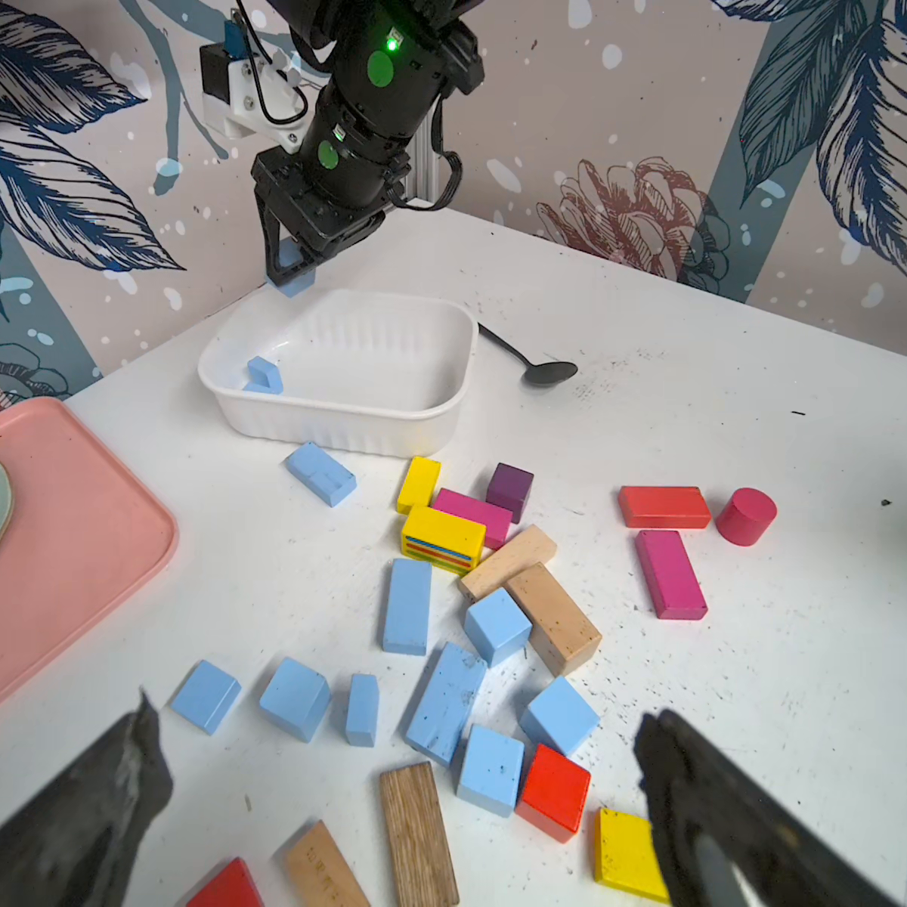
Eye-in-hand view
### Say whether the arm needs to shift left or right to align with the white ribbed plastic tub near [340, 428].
left

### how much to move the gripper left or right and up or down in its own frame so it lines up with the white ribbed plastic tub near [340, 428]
1.8 inches left, 4.0 inches down

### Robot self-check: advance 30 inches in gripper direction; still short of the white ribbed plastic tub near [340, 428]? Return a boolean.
false

